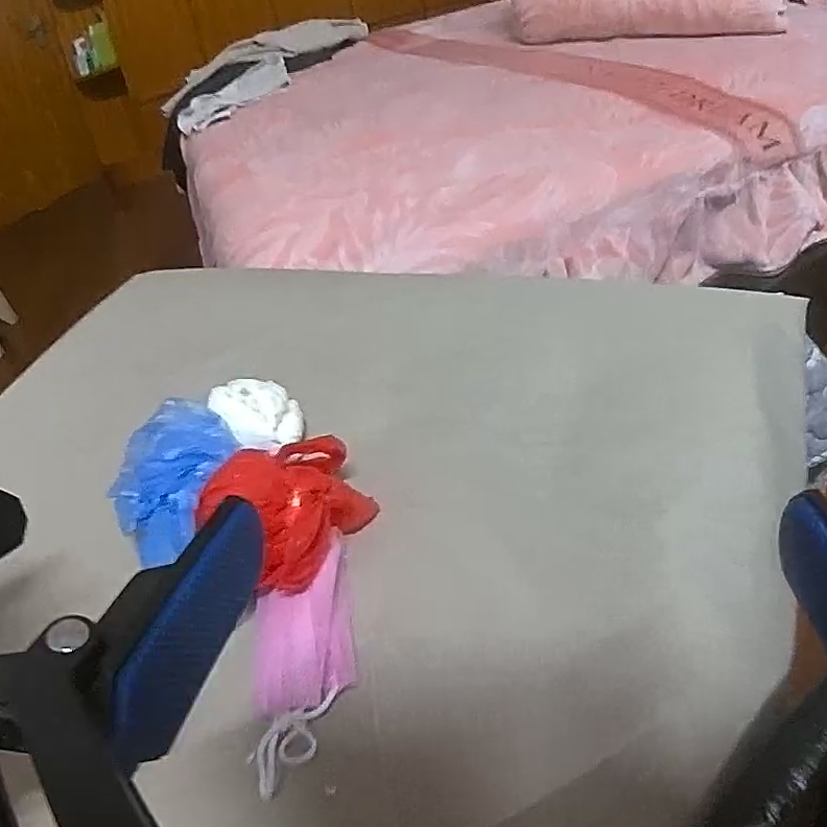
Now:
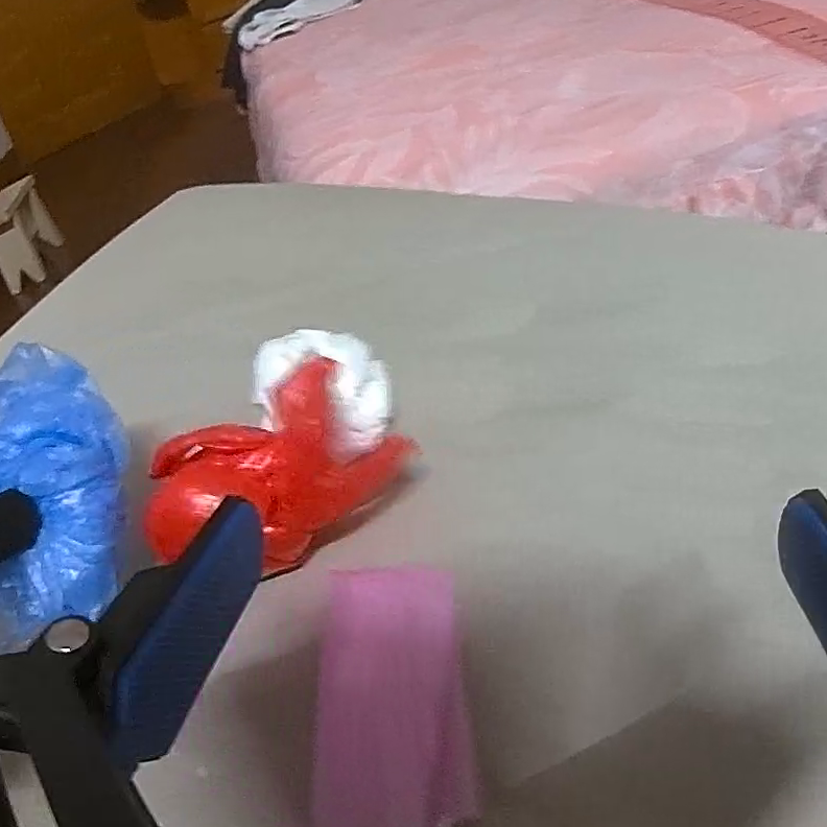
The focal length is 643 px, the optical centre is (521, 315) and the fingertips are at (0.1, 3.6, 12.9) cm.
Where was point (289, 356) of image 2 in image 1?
[230, 395]
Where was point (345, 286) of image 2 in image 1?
[270, 350]
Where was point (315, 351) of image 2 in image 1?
[248, 391]
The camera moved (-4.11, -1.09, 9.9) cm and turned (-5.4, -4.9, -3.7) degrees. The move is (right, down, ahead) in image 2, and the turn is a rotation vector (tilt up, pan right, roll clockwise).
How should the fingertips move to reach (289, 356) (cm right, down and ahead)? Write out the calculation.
In image 1: (230, 395)
Lens distortion: too large to triangulate
Estimated depth ≈ 21.7 cm
Right of the camera ≈ -8.2 cm
Down from the camera ≈ 1.5 cm
Offset = (right, down, depth) - fingertips = (-8.2, 1.5, 21.7) - (0.1, 3.6, 12.9) = (-8.3, -2.1, 8.8) cm
Between the fingers? no
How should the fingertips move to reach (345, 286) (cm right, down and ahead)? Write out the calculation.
In image 1: (270, 350)
Lens distortion: too large to triangulate
Estimated depth ≈ 32.7 cm
Right of the camera ≈ -9.2 cm
Down from the camera ≈ -1.5 cm
Offset = (right, down, depth) - fingertips = (-9.2, -1.5, 32.7) - (0.1, 3.6, 12.9) = (-9.3, -5.1, 19.8) cm
Between the fingers? no
